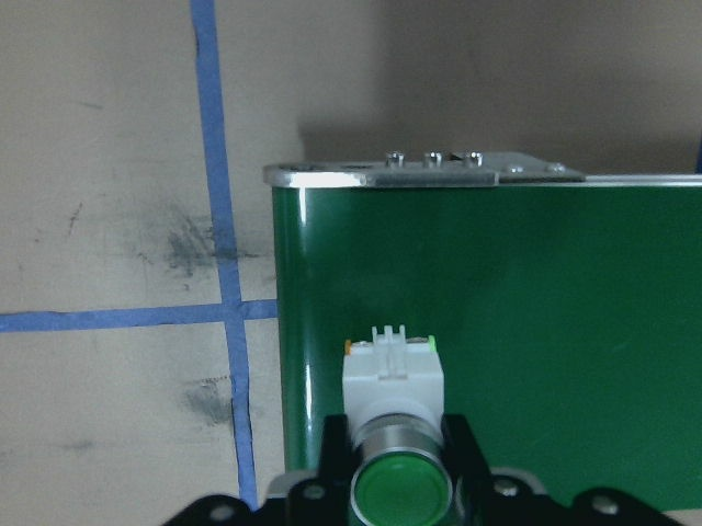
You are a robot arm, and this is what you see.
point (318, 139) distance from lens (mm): 240
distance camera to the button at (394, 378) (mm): 151
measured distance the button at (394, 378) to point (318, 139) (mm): 131
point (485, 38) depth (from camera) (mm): 231
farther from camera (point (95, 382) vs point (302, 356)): point (95, 382)
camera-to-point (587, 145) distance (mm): 249
